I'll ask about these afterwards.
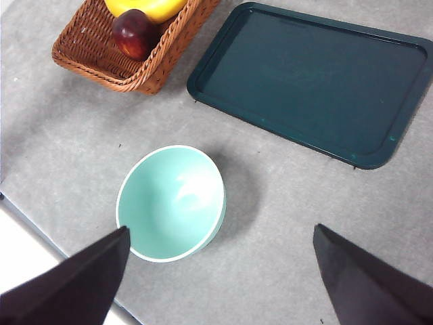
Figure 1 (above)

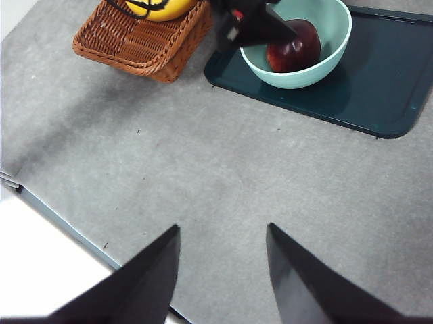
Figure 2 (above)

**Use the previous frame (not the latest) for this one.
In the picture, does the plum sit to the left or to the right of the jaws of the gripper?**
left

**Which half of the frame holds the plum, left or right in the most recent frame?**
right

